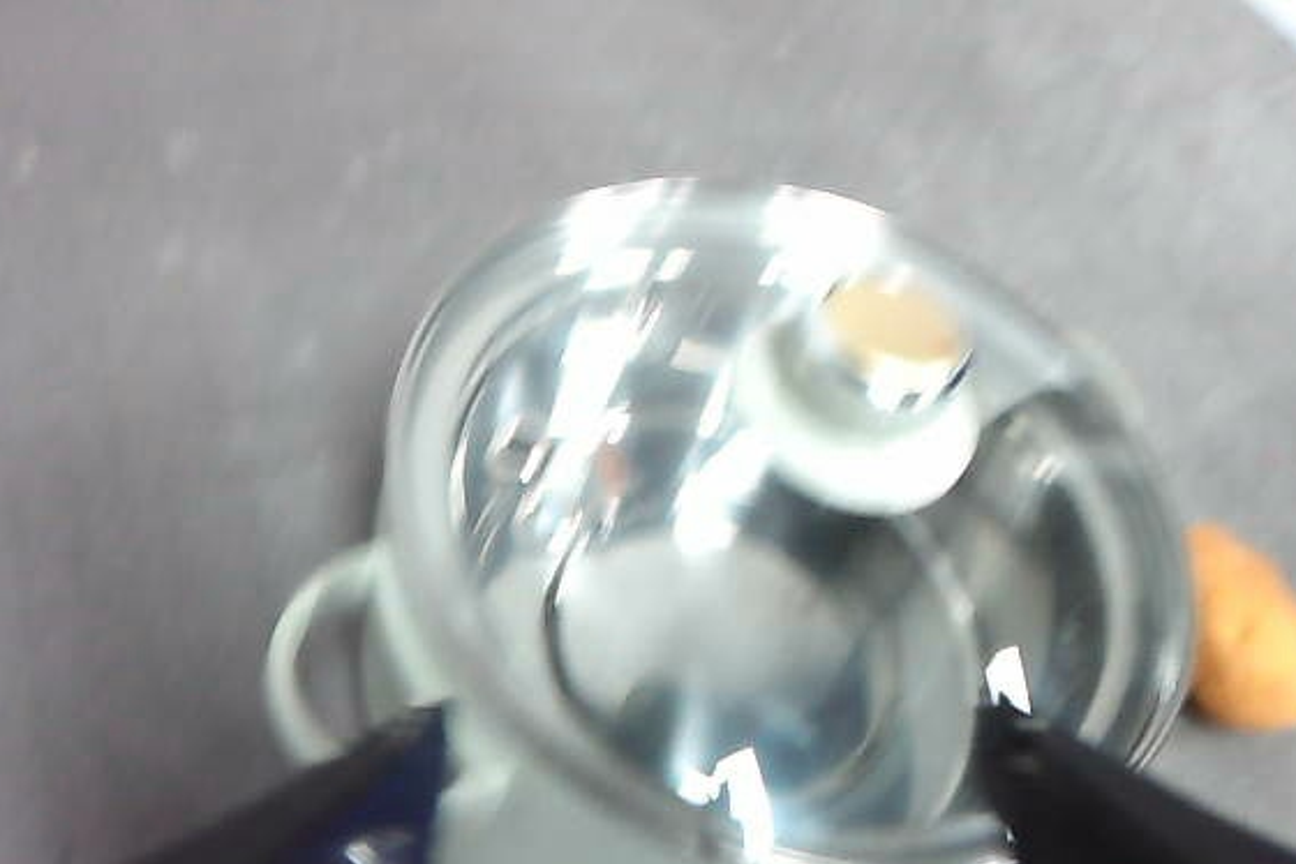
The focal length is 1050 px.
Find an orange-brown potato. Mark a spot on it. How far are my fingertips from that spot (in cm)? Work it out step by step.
Where the fingertips would meet: at (716, 728), depth: about 13.3 cm
Orange-brown potato: at (1257, 664), depth: about 42.5 cm
Ahead = object depth - fingertip depth = 42.5 - 13.3 = 29.2 cm
Right of the fingertips: about 21.8 cm
Down from the fingertips: about 3.3 cm
Total distance = sqrt(ahead^2 + right^2 + down^2) = sqrt(29.2^2 + 21.8^2 + 3.3^2) = 36.6 cm
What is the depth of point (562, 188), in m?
0.570
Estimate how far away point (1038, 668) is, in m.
0.347
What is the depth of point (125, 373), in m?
0.434
